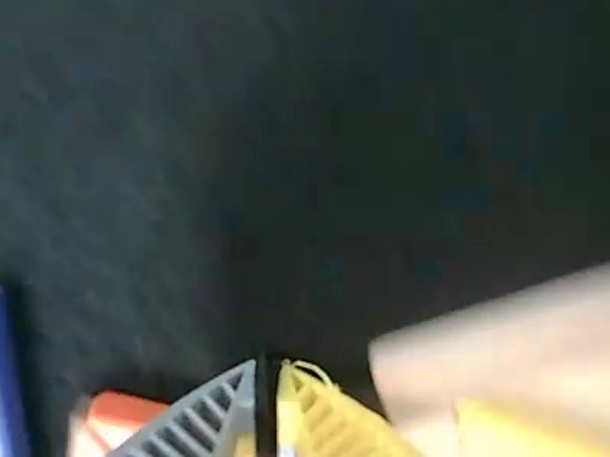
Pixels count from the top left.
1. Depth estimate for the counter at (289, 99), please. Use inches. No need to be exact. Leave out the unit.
4
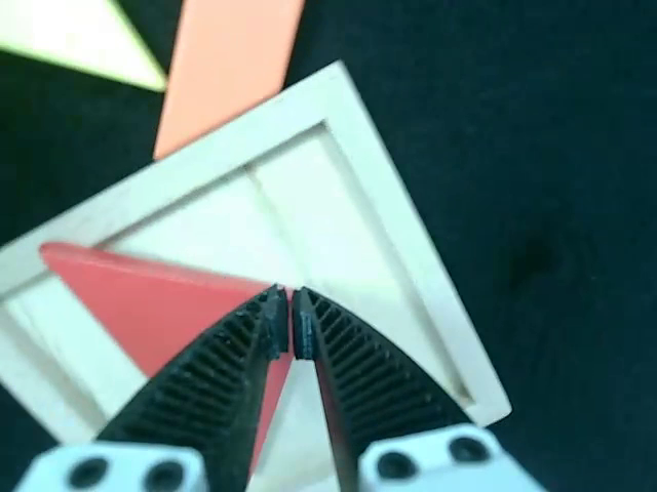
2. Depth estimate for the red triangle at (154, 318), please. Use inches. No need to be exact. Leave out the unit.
5
